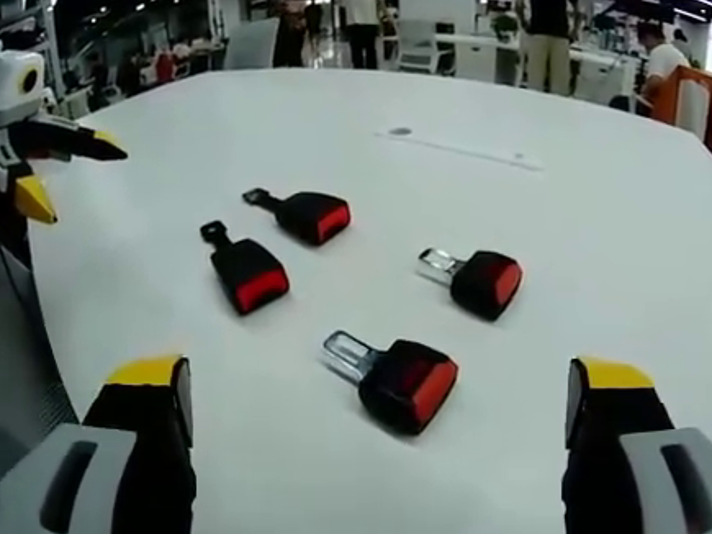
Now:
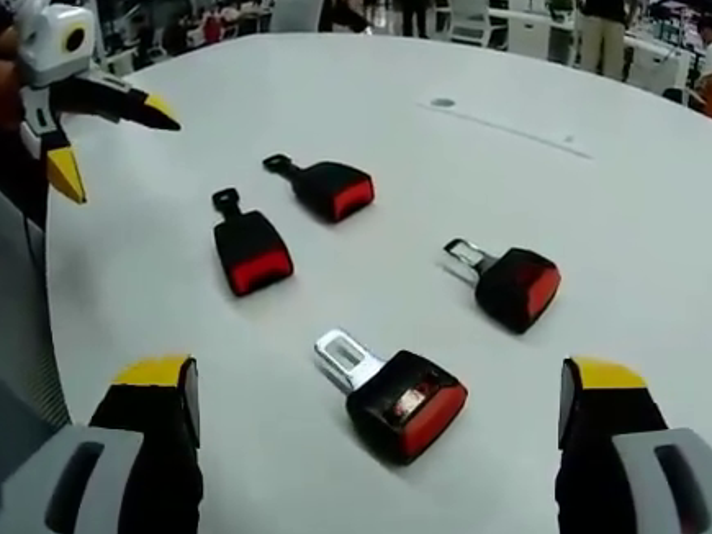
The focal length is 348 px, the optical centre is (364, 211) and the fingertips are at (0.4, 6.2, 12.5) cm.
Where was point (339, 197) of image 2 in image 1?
[322, 222]
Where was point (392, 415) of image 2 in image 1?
[400, 391]
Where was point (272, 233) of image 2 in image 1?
[267, 256]
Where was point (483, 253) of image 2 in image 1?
[453, 258]
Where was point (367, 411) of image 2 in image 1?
[379, 391]
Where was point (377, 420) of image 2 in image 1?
[388, 397]
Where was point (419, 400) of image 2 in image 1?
[421, 376]
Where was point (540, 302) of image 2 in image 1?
[507, 292]
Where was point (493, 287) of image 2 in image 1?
[465, 285]
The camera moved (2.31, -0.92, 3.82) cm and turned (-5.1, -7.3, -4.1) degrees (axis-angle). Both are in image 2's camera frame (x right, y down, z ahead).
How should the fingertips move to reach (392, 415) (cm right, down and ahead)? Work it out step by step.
Match in image 1: (400, 391)
Lens distortion: too large to triangulate
Depth ≈ 14.2 cm
Right of the camera ≈ 1.3 cm
Down from the camera ≈ 9.5 cm
From the fingertips = (right, down, depth) − fingertips = (1.3, 9.5, 14.2) − (0.4, 6.2, 12.5) = (0.9, 3.3, 1.7) cm
Is that point where the fingertips would close? no
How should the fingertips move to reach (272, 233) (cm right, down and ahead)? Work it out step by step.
Match in image 1: (267, 256)
Lens distortion: small
Corrected for the turn = (267, 256) rotated by (5.1, 7.3, 4.1) degrees = (312, 219)
Parallax in x = 312 − 272 = 40 px
Pixels from centre = 312 − 364 = -52 px
Depth = (focal length × move right − pixels from centre × move ahead) / parallax = (348 × 2.31 − (-52) × 3.82) / 40 = (803.88 − (-198.64)) / 40 = 1002.52 / 40 = 25.1 cm
Right of the camera ≈ -6.8 cm
Down from the camera ≈ 1.6 cm
From the fingertips = (right, down, depth) − fingertips = (-6.8, 1.6, 25.1) − (0.4, 6.2, 12.5) = (-7.2, -4.6, 12.6) cm
Is that point where the fingertips would close? no
